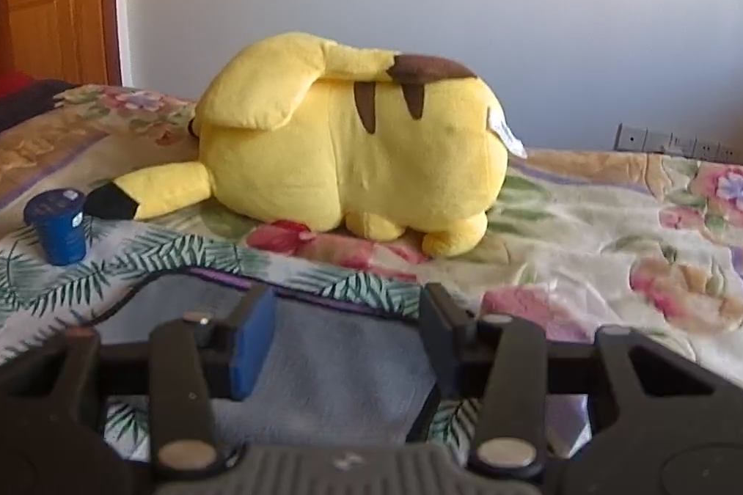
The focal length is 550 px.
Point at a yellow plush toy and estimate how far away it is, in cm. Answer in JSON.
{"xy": [312, 132], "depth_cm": 62.4}
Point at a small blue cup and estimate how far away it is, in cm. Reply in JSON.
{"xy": [55, 211], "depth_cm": 50.0}
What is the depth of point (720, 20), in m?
1.257
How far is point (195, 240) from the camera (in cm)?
58.5
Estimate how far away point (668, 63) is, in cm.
136.3
